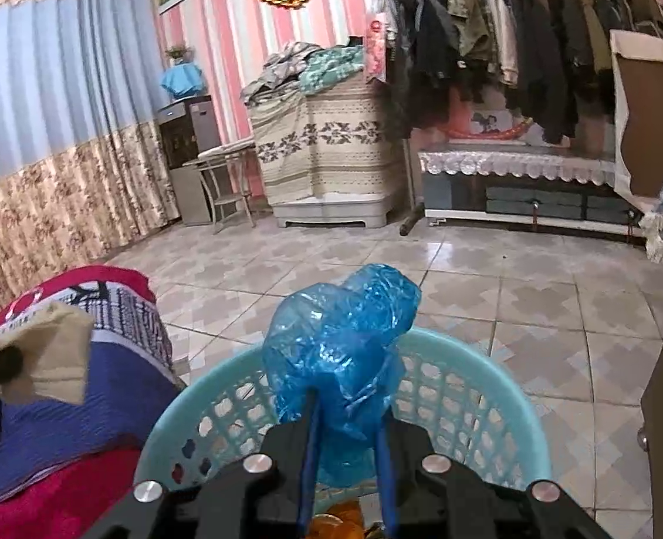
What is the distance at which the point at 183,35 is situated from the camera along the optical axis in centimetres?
240.7

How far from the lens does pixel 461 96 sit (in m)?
1.55

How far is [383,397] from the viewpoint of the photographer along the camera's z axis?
0.10m

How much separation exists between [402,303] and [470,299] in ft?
3.78

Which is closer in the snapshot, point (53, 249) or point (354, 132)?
point (354, 132)

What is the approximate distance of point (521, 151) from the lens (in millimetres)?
1559

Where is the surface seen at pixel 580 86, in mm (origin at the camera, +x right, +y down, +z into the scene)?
(1070, -836, 1159)

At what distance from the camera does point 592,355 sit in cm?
81.3

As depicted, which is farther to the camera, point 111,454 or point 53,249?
point 53,249

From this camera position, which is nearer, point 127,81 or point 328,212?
point 328,212

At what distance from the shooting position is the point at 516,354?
0.90 metres

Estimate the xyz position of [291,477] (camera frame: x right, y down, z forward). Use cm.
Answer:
(-0.9, 4.4, 6.8)

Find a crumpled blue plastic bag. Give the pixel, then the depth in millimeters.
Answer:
[338,344], 109 millimeters

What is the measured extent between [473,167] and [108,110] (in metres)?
2.62

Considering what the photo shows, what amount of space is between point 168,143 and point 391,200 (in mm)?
1900

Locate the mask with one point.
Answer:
(53,353)

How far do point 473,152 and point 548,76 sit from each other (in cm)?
56.3

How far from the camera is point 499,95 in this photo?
5.466 ft

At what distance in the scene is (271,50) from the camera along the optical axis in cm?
219.9

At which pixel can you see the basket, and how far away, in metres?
(467, 380), 0.235 metres
